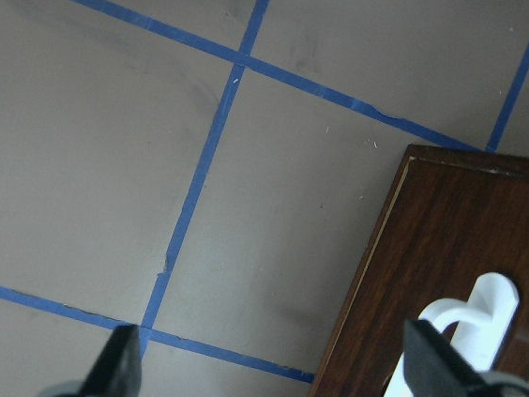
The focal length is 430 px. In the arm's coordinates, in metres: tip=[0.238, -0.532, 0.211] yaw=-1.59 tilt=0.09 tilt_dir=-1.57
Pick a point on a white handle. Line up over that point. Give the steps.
White handle: pixel (483, 316)
Going straight down, the gripper lands at: (228, 218)
Offset right in the image ≈ 0.122 m
Offset up in the image ≈ -0.025 m
Image right, in the arm's axes = (cos(yaw), sin(yaw)) = (cos(-1.59), sin(-1.59)) = (-0.019, -1.000)
Image up, in the arm's axes = (-sin(yaw), cos(yaw)) = (1.000, -0.019)
Move = offset right × image right + offset up × image up = 0.122 × (-0.019, -1.000) + (-0.025) × (1.000, -0.019) = (-0.027, -0.122) m
Target = tip + move = (0.238, -0.532) + (-0.027, -0.122) = (0.211, -0.654) m
Length of the move = √((-0.027)² + (-0.122)²) = 0.125 m
Lined up already (within 0.02 m)? 0.125 ≥ 0.02, so no
